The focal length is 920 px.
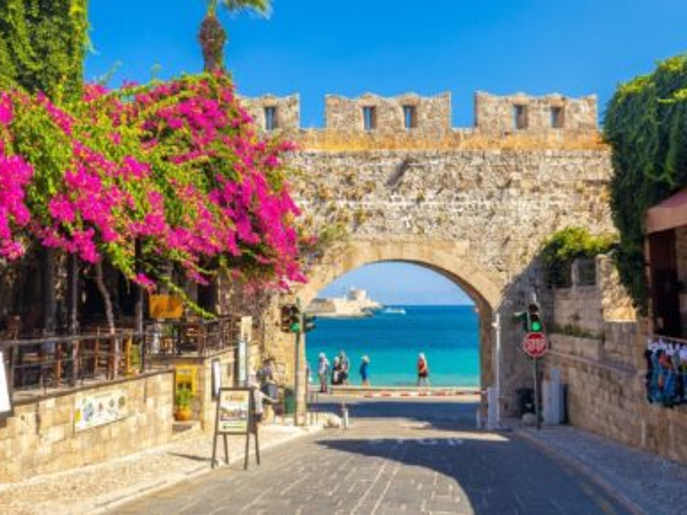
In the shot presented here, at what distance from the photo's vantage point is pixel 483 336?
2693cm

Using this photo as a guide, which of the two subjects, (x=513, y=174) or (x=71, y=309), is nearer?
(x=71, y=309)

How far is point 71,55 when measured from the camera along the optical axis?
48.4 ft

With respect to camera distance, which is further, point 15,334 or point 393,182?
point 393,182

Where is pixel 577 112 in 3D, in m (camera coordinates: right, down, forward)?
(6.40, -3.97, 25.94)

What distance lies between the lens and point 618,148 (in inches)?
625

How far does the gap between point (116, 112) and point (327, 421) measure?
34.3ft

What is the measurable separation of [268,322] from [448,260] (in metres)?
5.19

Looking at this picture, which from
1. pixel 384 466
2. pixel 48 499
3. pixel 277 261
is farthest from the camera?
pixel 277 261

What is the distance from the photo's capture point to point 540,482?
11493mm

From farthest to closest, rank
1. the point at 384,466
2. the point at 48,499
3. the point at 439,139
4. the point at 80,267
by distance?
1. the point at 439,139
2. the point at 80,267
3. the point at 384,466
4. the point at 48,499

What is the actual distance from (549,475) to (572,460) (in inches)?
64.2

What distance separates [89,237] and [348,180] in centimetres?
1444

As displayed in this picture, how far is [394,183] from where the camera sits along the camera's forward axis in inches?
1004

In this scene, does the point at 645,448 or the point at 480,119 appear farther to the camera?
the point at 480,119

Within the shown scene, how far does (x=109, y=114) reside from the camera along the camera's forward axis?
16242mm

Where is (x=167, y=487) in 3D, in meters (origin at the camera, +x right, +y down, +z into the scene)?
(-2.05, 2.68, 10.63)

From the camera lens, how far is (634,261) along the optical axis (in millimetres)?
15518

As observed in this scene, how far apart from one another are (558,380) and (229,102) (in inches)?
415

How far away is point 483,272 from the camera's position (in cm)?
2554

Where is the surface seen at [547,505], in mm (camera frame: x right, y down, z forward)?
(2076, 2531, 9632)

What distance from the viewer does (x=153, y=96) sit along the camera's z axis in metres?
18.6

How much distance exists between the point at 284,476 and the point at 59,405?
298 centimetres
